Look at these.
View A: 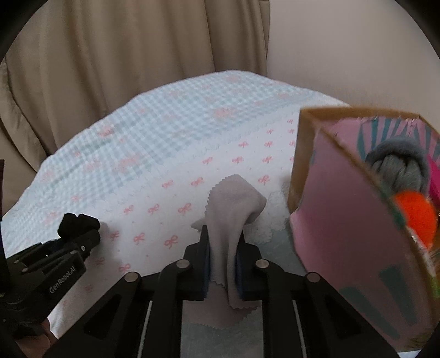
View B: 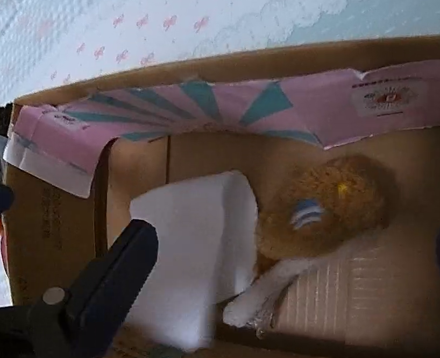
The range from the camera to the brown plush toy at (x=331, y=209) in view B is 15.5 centimetres.
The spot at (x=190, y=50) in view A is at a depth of 50.0 centimetres.
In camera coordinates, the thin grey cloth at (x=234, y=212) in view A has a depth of 11.3 centimetres.
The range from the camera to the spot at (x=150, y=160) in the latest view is 24.8 centimetres.
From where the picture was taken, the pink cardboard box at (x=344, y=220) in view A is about 7.0 centimetres away.
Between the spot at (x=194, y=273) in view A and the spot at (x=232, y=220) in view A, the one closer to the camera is the spot at (x=194, y=273) in view A.
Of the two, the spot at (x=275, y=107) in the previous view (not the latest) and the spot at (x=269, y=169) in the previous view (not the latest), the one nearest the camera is the spot at (x=269, y=169) in the previous view (not the latest).
